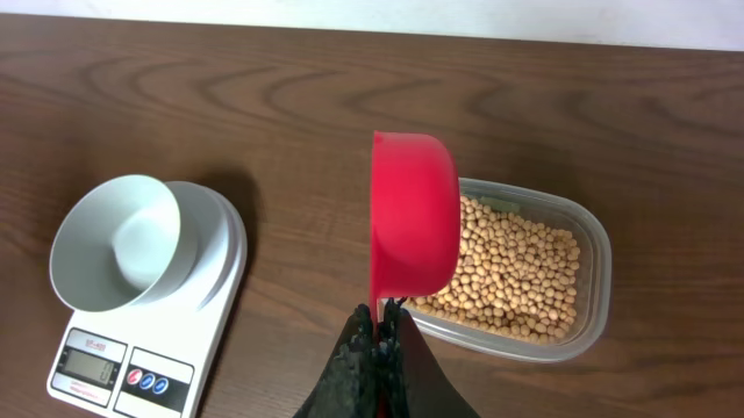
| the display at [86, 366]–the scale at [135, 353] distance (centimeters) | 5.1 |
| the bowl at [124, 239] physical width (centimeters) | 12.1 |
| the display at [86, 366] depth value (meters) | 0.344 |
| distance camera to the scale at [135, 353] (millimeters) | 338 |
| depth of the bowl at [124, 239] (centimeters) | 36.1 |
